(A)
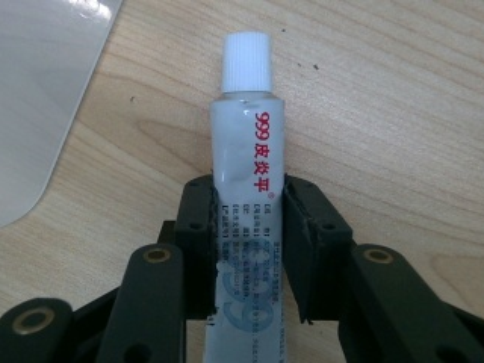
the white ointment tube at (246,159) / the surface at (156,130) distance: 0.05 m
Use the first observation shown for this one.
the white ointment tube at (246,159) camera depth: 0.08 m
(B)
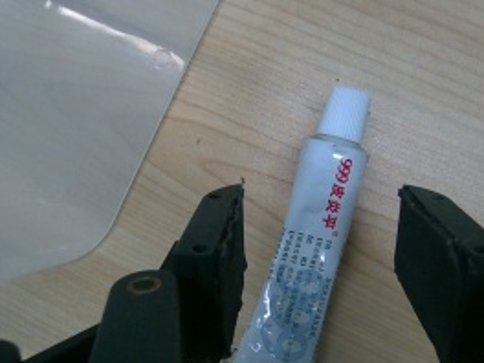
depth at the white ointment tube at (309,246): 0.12 m
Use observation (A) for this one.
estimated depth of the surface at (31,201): 0.11 m
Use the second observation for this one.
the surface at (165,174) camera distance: 0.15 m
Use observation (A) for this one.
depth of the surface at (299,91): 0.11 m
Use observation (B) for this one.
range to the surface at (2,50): 0.16 m
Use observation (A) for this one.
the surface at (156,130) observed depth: 0.11 m
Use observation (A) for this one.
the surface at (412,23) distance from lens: 0.11 m
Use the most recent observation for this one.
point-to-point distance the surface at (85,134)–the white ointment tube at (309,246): 0.09 m
